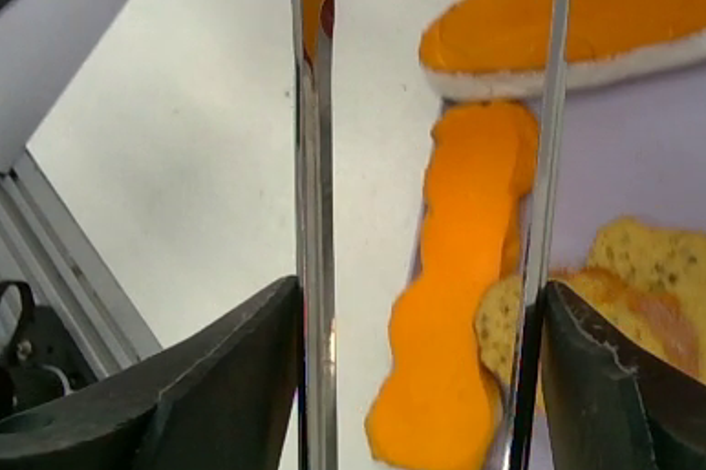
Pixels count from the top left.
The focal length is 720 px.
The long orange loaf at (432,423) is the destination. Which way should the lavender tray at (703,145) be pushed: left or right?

Left

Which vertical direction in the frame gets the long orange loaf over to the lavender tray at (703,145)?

Up

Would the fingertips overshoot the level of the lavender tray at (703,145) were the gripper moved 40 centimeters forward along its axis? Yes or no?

Yes

